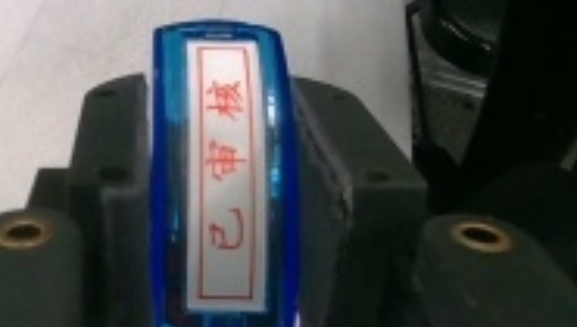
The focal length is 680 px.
What is the distance between the camera and pixel (475,300) (cm)? Answer in JSON.

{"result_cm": 7.2}

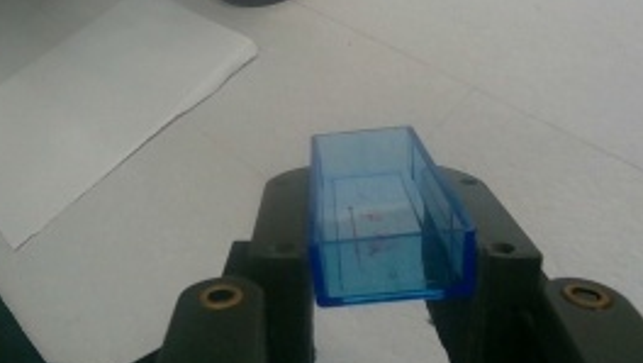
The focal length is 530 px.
What is the distance between the camera and pixel (303,152) (cm)? Answer in JSON.

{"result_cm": 22.9}

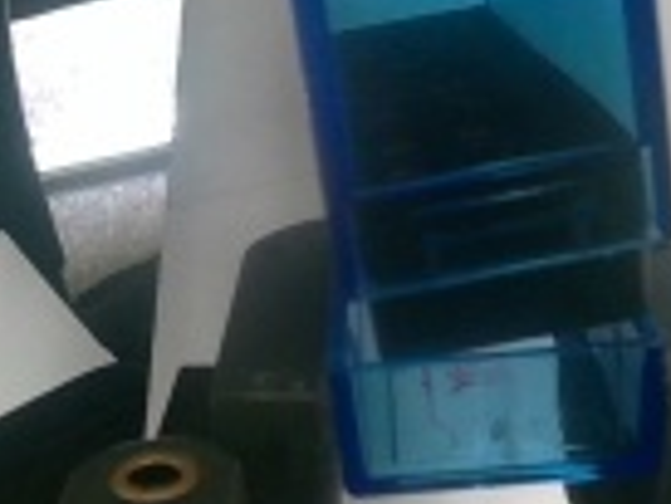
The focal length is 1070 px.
What is the distance between the camera and pixel (266,178) (cm)? Answer in JSON.

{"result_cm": 29.0}

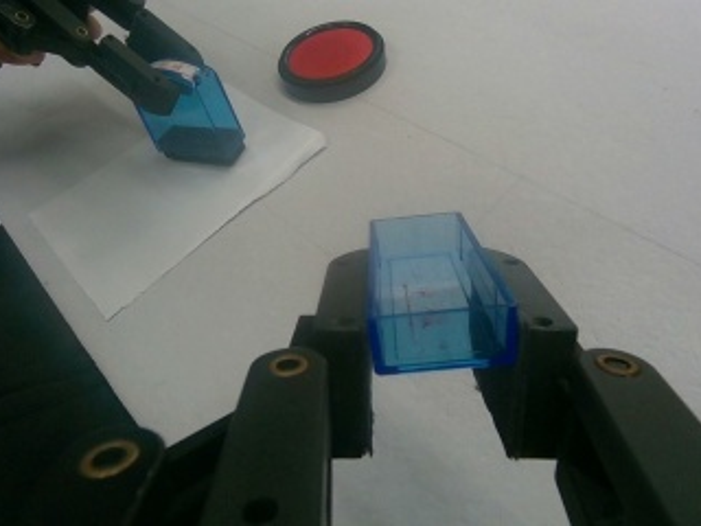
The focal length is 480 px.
What is the distance between the camera and pixel (303,410) (cm)? Answer in JSON.

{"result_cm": 6.2}

